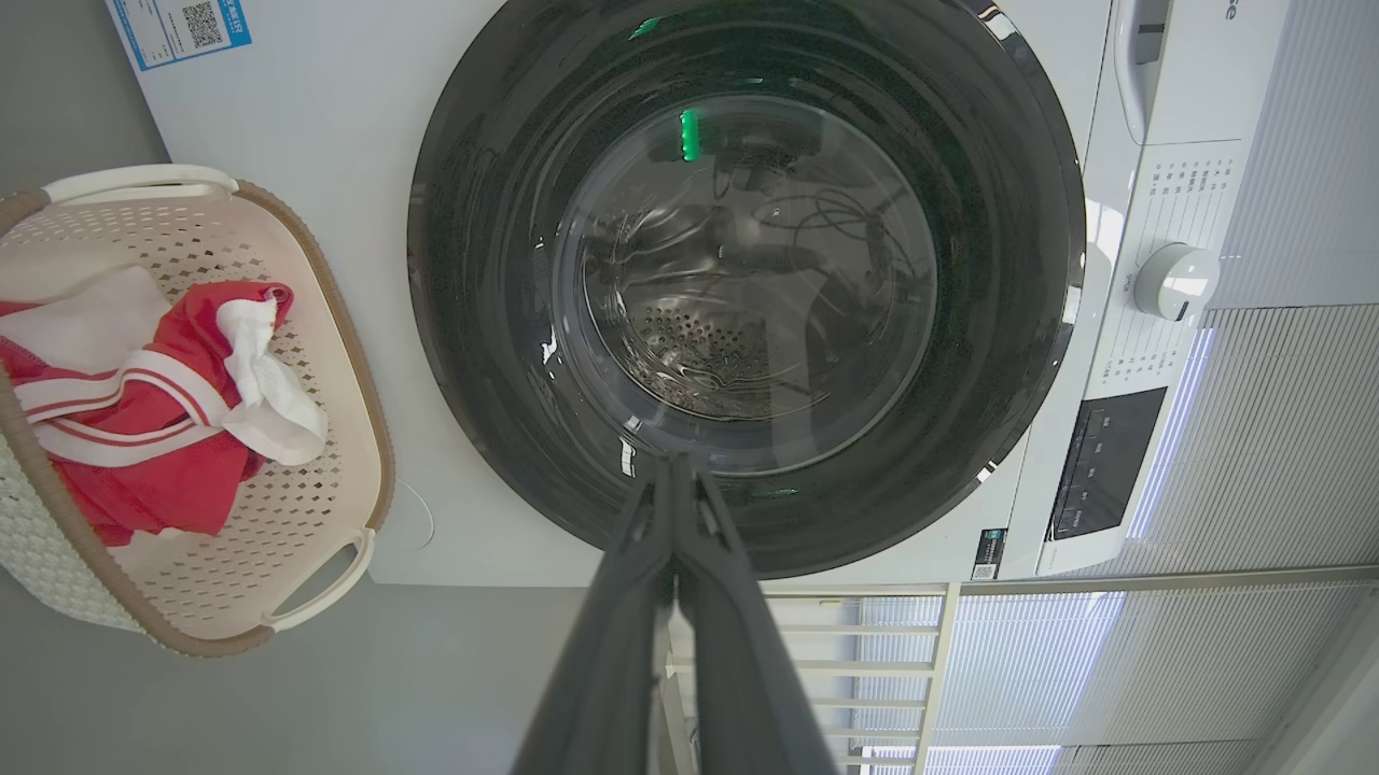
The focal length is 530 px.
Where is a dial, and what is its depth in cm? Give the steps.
Location: (1178, 282)
Endpoints: (1164, 318), (1189, 245)
Size in the image = √((1189 - 1164)² + (318 - 245)²) = 77 px
Physical size ≈ 5.1 cm
Distance = focal length · physical size / size in the image = 530 · 5.1 / 77 = 35.1 cm
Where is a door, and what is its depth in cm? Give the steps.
Location: (485, 269)
Endpoints: (412, 289), (1067, 289)
Size in the image = 1067 - 412 = 655 px
Physical size ≈ 44.1 cm
Distance = focal length · physical size / size in the image = 530 · 44.1 / 655 = 35.7 cm
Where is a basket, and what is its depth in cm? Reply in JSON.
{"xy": [323, 279], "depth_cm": 40.0}
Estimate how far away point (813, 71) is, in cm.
31.8
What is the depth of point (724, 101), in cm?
34.2
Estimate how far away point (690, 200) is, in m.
0.387
